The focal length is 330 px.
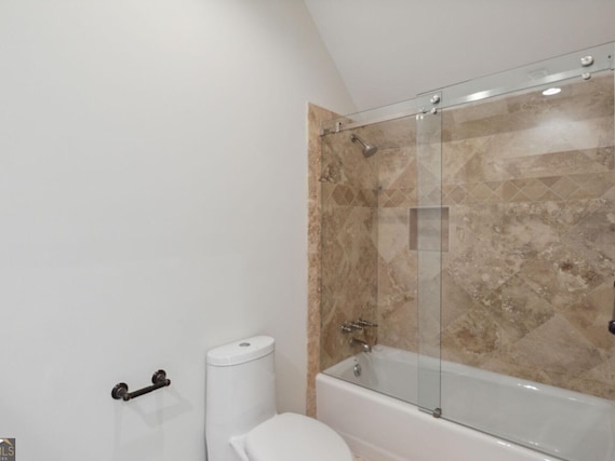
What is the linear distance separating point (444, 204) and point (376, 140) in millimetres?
635

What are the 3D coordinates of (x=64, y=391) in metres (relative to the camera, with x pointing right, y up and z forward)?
(-0.79, -0.52, 1.04)

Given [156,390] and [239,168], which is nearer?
[156,390]

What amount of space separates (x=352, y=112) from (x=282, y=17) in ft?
2.73

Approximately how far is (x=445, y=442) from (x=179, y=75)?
6.59 ft

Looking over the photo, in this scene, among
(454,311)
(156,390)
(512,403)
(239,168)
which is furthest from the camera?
(454,311)

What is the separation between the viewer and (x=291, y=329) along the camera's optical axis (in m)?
1.91

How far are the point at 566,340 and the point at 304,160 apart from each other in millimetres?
1795

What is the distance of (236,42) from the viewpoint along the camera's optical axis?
1.59 meters

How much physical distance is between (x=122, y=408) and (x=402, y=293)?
192 cm

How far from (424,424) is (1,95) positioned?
2073mm

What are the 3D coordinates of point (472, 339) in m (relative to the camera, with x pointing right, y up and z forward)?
(1.07, -0.71, 2.21)

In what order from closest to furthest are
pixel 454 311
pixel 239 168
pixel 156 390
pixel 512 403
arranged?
pixel 156 390 → pixel 239 168 → pixel 512 403 → pixel 454 311

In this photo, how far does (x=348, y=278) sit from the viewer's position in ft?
7.77

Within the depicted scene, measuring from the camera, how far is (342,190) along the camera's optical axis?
2289 mm

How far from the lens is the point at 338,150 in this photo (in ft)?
7.24

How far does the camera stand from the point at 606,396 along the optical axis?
1781mm

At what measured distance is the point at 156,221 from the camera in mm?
1275

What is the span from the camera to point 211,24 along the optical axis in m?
1.48

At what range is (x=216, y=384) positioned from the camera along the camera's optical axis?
55.6 inches

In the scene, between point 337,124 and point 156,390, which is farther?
point 337,124

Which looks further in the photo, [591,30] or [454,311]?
[454,311]

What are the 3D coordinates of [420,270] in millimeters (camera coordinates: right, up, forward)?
(696, -247, 2077)
